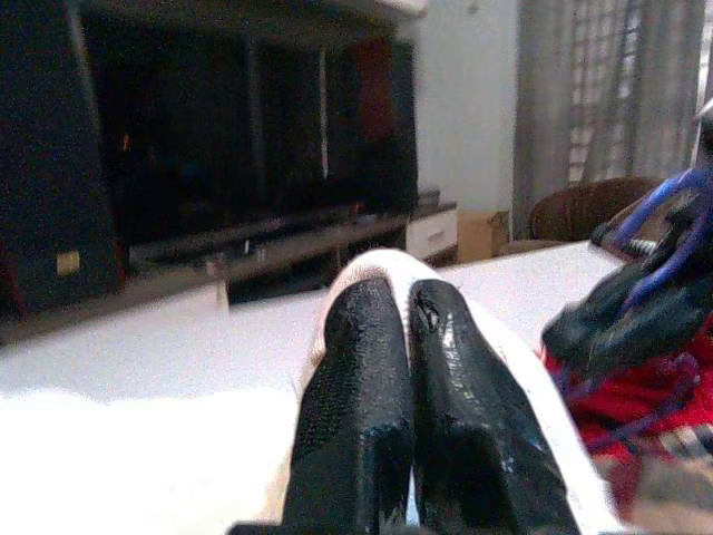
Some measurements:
[request] What's the camera depth reading for pixel (156, 501)? Reply in plain English.
[reply] That's 274 mm.
[request] Give the depth of pixel (150, 495) relative to the camera. Reply in plain English.
[reply] 280 mm.
[request] What's the length of the vector from pixel (177, 417) to pixel (227, 428)? Reply in plain English.
[reply] Approximately 58 mm.
[request] Range to pixel (212, 451)? Reply in plain English.
[reply] 317 mm or so.
[request] How far apart are pixel (212, 451) and pixel (583, 375) in real space, point to point? Reply in plain English.
[reply] roughly 249 mm
[request] Camera distance of pixel (357, 402)? Reply in plain English.
[reply] The camera is 62 mm from pixel (357, 402).
